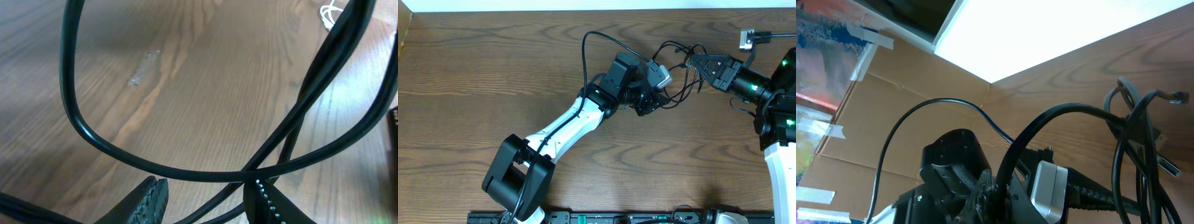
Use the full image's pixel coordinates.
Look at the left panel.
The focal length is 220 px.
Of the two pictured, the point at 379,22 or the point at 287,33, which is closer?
the point at 287,33

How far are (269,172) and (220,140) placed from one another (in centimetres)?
19.9

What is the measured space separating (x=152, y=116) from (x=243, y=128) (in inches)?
5.02

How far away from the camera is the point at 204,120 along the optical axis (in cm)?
30.5

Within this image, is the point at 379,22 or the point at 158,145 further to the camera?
the point at 379,22

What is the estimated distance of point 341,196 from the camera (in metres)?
0.290

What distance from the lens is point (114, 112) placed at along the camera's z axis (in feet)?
0.924

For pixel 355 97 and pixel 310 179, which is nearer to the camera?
pixel 310 179

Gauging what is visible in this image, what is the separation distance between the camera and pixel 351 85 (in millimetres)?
419

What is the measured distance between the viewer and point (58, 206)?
21.8 centimetres

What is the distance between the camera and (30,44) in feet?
1.008

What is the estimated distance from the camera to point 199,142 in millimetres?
286

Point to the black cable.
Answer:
(190,173)

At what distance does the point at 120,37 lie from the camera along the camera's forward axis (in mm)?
350

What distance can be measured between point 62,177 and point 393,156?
0.479 m

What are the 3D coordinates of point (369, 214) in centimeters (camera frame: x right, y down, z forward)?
(23.1, 13.9, 28.5)

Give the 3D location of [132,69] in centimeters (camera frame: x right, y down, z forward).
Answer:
(-9.7, -6.2, 32.2)

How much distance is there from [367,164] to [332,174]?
7.3 cm

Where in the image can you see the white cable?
(329, 14)
